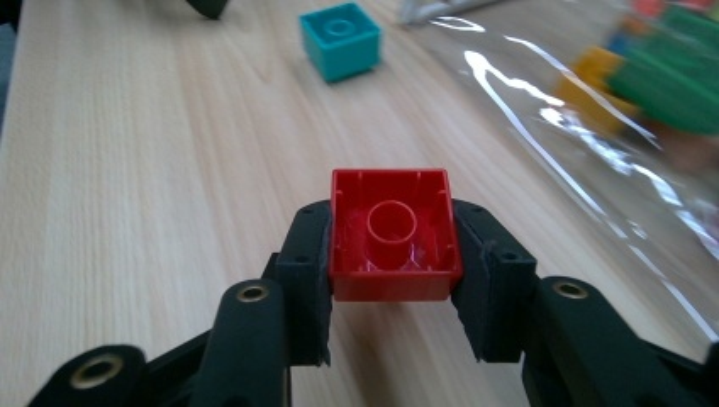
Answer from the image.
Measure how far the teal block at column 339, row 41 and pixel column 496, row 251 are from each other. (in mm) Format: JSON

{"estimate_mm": 145}

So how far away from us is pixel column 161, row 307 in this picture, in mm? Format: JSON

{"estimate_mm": 127}

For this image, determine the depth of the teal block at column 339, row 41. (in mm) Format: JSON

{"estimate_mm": 181}

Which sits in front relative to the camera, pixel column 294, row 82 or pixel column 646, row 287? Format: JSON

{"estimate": "pixel column 646, row 287"}

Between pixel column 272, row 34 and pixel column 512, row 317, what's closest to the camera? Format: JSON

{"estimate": "pixel column 512, row 317"}

